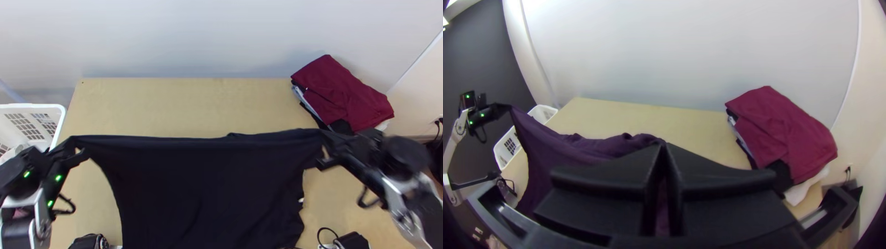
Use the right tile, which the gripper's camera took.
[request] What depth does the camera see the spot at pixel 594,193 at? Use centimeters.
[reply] It's 3.7 cm away.
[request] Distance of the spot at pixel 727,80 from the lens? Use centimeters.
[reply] Its depth is about 56.1 cm.
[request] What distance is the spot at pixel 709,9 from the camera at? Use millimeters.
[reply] Looks like 431 mm.
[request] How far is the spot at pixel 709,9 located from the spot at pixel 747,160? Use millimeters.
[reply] Roughly 477 mm.
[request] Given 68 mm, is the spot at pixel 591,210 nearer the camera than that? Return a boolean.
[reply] true
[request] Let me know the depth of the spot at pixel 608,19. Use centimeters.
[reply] Depth: 56.5 cm.
